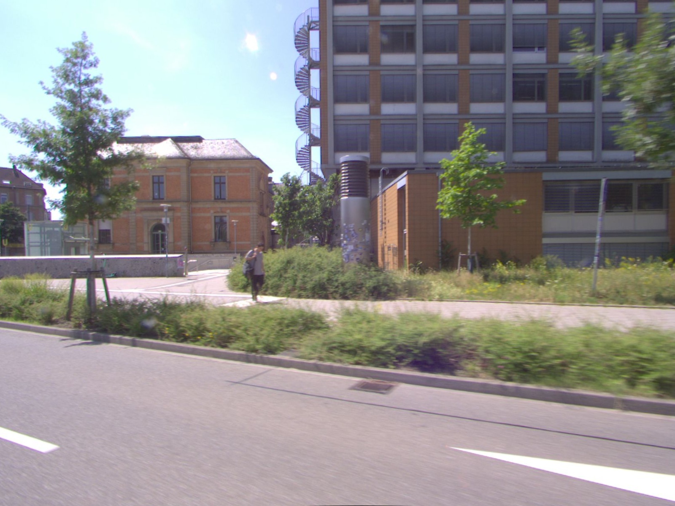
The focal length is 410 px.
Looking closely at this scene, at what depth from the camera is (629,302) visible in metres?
9.71

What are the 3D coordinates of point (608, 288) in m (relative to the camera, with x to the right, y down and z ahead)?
(7.25, 0.91, 10.70)

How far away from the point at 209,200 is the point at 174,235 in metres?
4.93

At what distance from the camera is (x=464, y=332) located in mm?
5751

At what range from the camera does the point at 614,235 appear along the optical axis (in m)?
18.9

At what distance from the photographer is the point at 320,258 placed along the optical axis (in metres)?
14.0

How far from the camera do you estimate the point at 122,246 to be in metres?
45.1

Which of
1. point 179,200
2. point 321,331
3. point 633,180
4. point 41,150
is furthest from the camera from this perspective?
point 179,200

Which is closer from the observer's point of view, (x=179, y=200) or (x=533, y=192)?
(x=533, y=192)

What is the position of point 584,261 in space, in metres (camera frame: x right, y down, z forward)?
(11.65, 0.38, 18.99)

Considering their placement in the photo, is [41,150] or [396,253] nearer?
[41,150]

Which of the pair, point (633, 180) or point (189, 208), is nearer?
point (633, 180)

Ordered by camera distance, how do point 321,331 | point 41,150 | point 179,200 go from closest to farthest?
point 321,331
point 41,150
point 179,200

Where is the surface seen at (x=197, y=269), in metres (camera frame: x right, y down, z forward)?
(-10.66, 1.24, 32.16)

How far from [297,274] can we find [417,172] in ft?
29.8

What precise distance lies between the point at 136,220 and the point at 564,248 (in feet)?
132

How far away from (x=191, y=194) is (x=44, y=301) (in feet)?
115

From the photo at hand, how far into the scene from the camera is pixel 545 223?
19.3 meters

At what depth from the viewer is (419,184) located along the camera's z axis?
19.7 m

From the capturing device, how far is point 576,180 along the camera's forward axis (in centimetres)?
1898

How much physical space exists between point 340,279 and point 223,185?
4051cm

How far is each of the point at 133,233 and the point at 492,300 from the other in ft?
137

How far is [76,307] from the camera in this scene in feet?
30.2
